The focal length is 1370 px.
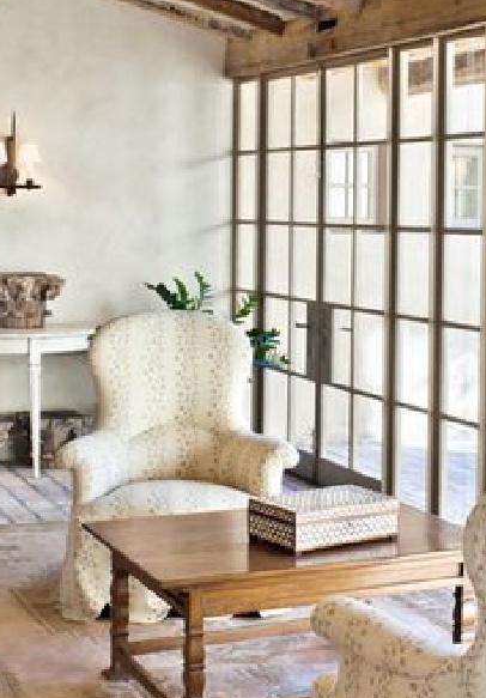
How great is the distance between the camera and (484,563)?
2.56 m

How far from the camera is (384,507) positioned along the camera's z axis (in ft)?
13.2

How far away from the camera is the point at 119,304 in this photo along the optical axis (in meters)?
8.31

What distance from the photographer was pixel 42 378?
812 centimetres

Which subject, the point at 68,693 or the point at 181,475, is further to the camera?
the point at 181,475

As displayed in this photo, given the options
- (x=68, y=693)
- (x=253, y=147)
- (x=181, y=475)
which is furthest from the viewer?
(x=253, y=147)

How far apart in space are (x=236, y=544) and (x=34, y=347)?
3692 mm

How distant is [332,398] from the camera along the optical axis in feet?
23.9

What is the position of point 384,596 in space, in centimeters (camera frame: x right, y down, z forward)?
(53, 91, 510)

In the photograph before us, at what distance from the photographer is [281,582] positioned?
363 cm

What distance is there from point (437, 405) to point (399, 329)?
0.51 metres

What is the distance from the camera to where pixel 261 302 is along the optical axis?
26.9 ft

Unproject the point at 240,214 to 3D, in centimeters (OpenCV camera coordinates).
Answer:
(-2, -83, 843)

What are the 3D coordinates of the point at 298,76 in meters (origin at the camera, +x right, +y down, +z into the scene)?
(0.31, -1.54, 7.59)

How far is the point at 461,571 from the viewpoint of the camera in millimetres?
3822

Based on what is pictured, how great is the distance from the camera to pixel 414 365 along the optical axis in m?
6.41

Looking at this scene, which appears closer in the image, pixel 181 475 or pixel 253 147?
pixel 181 475

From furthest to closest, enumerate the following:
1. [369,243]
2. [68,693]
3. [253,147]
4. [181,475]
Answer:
[253,147] → [369,243] → [181,475] → [68,693]

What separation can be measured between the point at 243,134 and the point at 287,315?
1.27m

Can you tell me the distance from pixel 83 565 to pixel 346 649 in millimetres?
1913

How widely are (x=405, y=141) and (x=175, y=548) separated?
3.17 m

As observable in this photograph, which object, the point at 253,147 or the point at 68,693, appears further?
the point at 253,147

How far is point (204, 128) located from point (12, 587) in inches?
154
